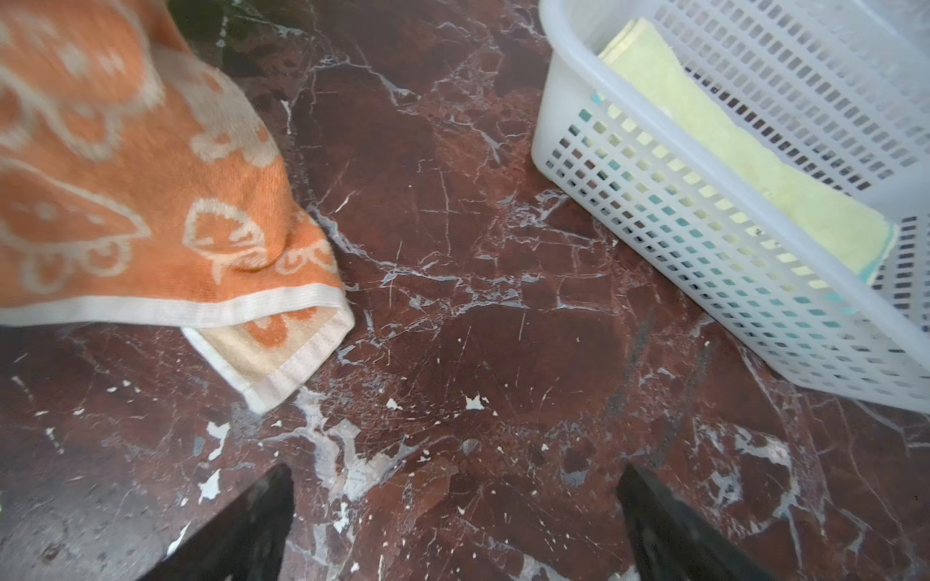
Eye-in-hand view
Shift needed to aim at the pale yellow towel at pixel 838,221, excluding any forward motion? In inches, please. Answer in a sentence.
Shift 11.8 in to the right and 0.8 in up.
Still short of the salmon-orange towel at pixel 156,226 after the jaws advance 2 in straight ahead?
yes
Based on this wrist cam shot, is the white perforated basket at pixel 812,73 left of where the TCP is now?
no
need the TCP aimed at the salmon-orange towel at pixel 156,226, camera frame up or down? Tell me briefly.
Needs to go up.
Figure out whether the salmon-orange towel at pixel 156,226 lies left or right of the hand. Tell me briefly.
My answer: left.
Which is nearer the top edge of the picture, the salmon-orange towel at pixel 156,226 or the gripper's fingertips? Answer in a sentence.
The salmon-orange towel at pixel 156,226 is nearer the top of the picture than the gripper's fingertips.
